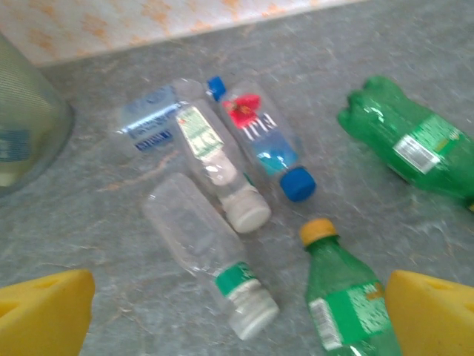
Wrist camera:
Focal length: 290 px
(1) Along the camera's axes, how far is it from the white-capped bottle located at (215, 159) to the blue-labelled bottle located at (257, 124) in each of left/right, up/down and forward/back? (Unit: millimeters) Positive means left and up and forward.
Solution: -44, +38, +13
(2) Is the red flower situated farther than 400 millimetres from the tips of the gripper's fingers, straight-line?
Solution: No
